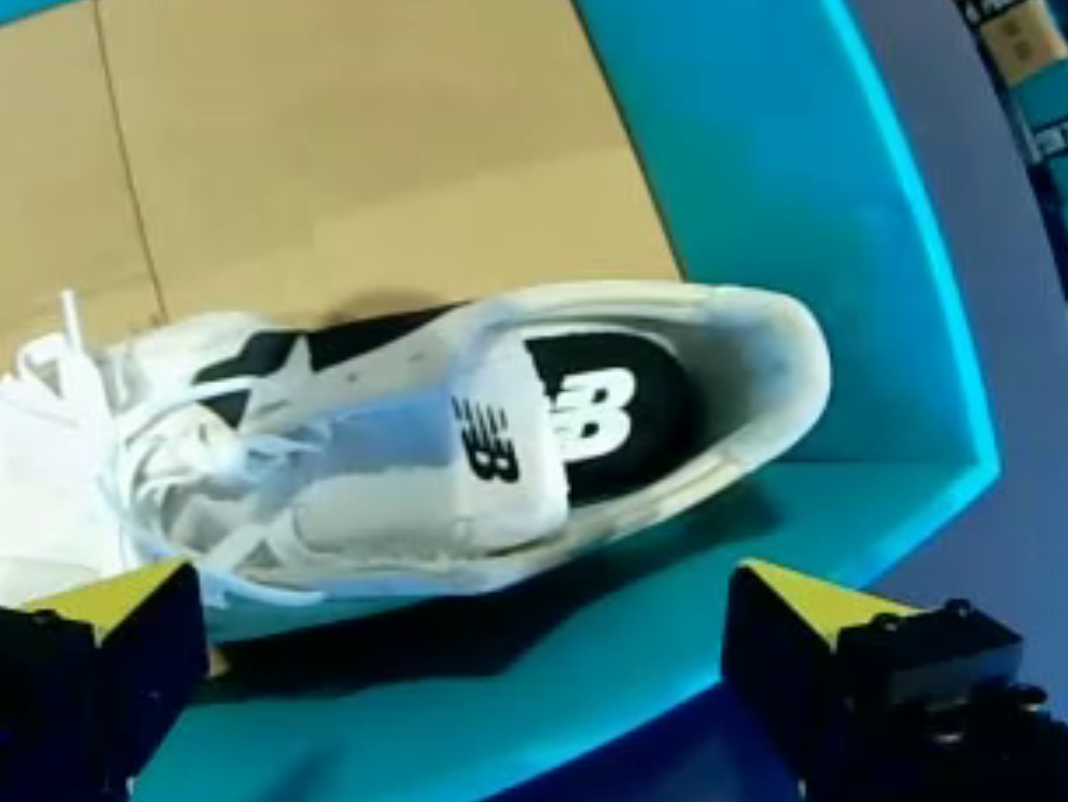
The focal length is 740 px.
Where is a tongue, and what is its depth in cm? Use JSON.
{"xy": [446, 467], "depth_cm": 17.9}
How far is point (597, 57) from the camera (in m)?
0.33
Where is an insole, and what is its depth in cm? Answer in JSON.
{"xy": [625, 404], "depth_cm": 25.1}
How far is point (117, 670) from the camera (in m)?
0.08
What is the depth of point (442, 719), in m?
0.16
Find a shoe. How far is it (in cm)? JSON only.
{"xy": [362, 467], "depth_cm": 18.0}
